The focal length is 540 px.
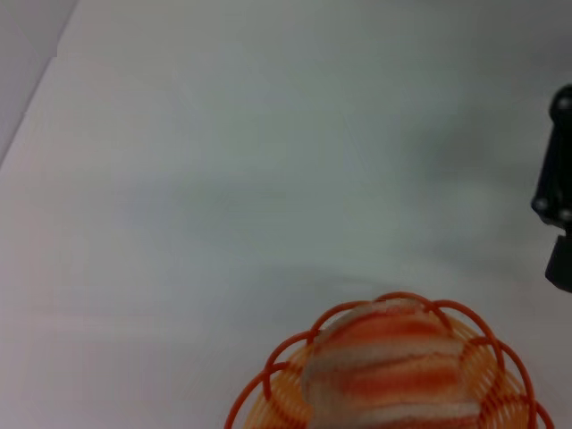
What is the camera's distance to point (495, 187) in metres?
0.354

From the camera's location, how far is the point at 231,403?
0.311 m

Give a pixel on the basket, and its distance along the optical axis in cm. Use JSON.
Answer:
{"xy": [487, 353], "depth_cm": 29.0}

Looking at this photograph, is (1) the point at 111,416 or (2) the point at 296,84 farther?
(2) the point at 296,84

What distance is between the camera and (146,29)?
0.513 meters

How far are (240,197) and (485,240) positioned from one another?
165mm

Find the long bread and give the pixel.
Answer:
(389, 370)

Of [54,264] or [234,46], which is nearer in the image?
[54,264]

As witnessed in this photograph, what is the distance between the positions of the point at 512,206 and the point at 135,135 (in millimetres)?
285

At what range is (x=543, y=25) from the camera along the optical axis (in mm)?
422

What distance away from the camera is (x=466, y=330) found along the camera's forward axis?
307 millimetres

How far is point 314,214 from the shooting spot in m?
0.368

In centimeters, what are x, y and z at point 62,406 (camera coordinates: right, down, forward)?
(-13.1, 11.4, 33.0)

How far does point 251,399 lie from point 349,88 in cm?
24.3

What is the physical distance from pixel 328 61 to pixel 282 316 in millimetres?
222

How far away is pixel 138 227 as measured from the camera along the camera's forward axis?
1.281 ft

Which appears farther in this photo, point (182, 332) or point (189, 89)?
point (189, 89)

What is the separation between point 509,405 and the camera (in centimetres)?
27.0

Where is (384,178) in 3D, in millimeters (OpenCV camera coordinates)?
(72, -26, 373)
